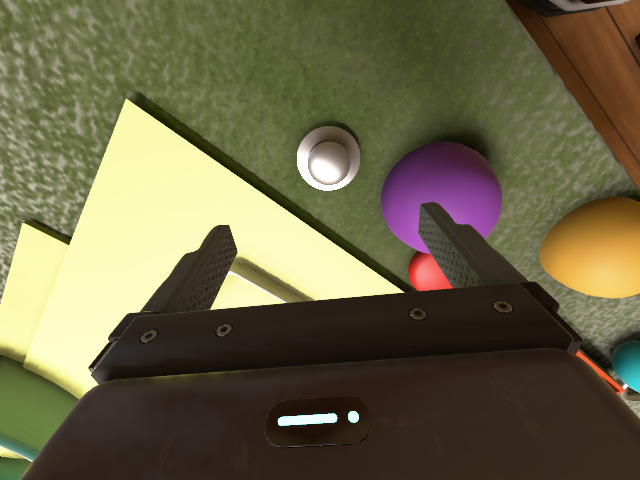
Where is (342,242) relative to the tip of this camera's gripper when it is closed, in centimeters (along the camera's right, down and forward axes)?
(2.1, 0.9, 12.6)

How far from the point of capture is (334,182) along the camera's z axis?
23.6 cm

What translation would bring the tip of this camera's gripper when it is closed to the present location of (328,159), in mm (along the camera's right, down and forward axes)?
(4, -59, 60)

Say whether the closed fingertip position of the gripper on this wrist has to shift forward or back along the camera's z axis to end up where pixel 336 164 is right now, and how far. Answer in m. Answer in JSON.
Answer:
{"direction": "forward", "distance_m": 0.062}

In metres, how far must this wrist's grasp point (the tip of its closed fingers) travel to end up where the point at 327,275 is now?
0.141

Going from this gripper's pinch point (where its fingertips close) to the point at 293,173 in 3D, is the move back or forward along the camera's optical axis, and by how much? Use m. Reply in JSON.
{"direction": "forward", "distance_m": 0.089}

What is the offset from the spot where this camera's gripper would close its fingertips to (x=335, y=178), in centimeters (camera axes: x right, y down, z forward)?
(1.1, -4.5, 6.8)

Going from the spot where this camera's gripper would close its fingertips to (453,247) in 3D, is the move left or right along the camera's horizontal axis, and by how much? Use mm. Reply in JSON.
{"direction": "right", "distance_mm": 54}

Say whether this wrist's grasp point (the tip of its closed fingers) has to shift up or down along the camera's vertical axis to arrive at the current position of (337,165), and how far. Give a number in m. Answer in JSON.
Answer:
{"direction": "up", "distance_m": 0.055}

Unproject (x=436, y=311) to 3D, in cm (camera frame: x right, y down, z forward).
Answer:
(2.9, 1.8, 6.9)

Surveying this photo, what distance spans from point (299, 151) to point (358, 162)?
0.053m

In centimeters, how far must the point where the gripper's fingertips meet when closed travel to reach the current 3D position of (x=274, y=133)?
11.9

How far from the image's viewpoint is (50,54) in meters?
0.208

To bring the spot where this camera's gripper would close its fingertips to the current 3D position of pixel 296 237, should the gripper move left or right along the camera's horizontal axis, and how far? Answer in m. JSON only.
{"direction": "left", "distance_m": 0.026}

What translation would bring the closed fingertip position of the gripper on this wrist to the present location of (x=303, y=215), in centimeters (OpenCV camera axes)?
(-1.9, -1.8, 11.1)

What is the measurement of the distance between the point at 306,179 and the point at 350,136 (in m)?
0.053

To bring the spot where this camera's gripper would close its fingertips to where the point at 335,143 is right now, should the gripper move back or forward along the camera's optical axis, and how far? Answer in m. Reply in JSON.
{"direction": "forward", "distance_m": 0.056}

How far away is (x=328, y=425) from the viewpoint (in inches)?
1.89

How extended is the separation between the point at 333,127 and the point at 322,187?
0.172 feet

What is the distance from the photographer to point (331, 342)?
0.213 feet
